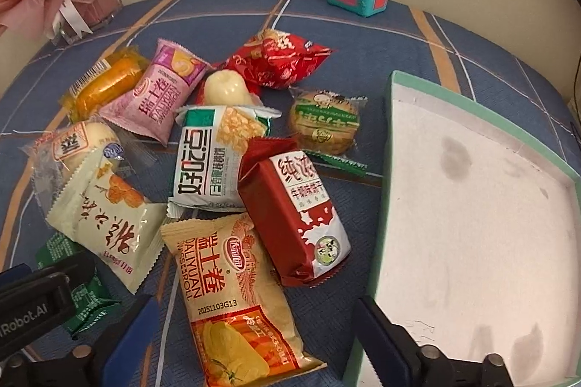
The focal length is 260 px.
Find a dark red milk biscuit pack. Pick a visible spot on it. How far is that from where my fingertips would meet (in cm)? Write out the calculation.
Where the fingertips would meet: at (255, 295), depth ≈ 12.9 cm
Dark red milk biscuit pack: at (291, 212), depth ≈ 12.0 cm
Ahead = object depth - fingertip depth = 12.0 - 12.9 = -0.9 cm
Right of the fingertips ≈ 1.7 cm
Down from the fingertips ≈ -4.1 cm
Straight-line distance = √(ahead² + right² + down²) = √((-0.9)² + 1.7² + (-4.1)²) = 4.5 cm
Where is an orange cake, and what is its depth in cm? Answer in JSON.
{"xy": [108, 85], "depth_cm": 19.6}
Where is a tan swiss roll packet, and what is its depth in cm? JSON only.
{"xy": [236, 301], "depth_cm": 11.7}
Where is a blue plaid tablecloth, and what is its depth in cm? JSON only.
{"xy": [333, 12], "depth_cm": 25.6}
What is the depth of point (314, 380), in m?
0.128
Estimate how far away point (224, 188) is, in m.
0.148
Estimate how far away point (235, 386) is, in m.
0.114
